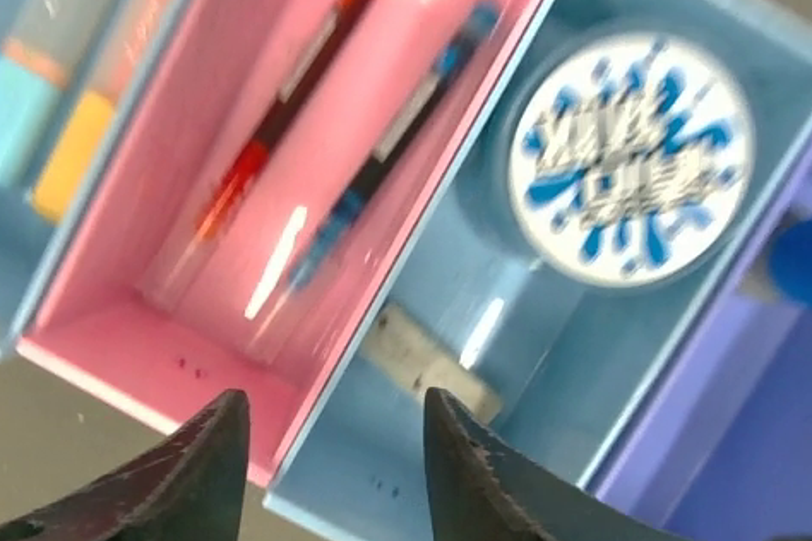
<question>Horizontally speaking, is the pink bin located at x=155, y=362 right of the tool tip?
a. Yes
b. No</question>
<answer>b. No</answer>
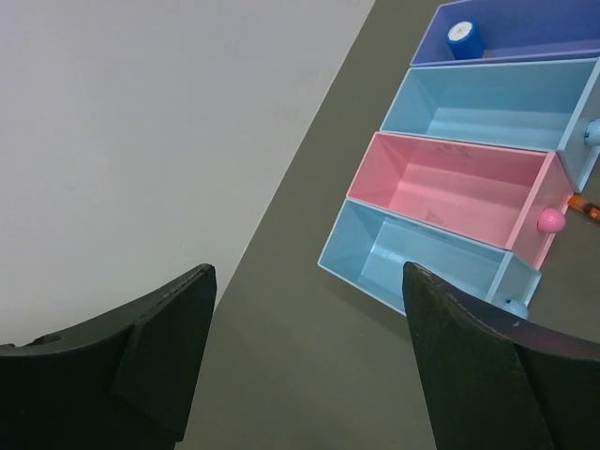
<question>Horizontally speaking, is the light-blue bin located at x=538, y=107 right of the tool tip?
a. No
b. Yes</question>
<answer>b. Yes</answer>
